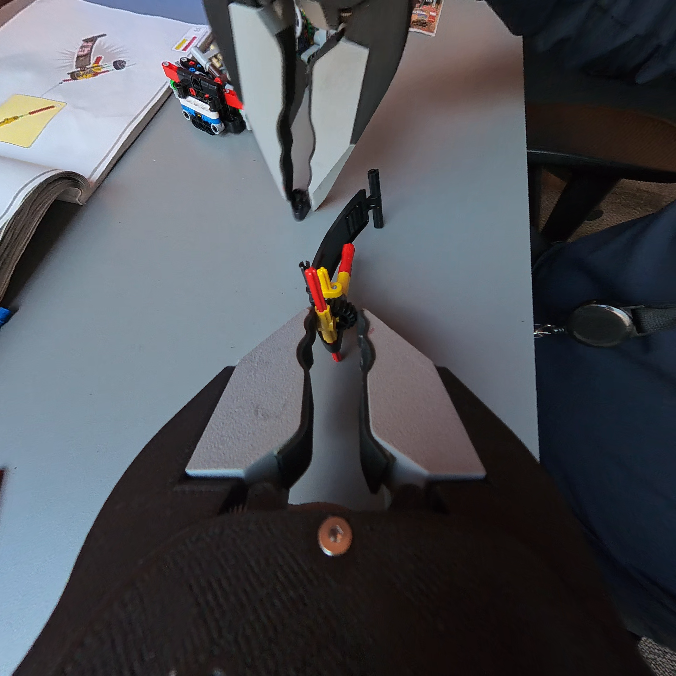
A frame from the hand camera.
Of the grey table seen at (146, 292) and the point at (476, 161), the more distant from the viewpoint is the point at (476, 161).
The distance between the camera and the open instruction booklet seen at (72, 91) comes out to 254 millimeters.
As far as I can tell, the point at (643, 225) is 209 millimeters from the camera.
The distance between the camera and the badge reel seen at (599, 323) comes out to 178 millimeters.
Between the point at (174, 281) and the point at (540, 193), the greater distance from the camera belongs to the point at (540, 193).
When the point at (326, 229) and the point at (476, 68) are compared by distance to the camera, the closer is the point at (326, 229).
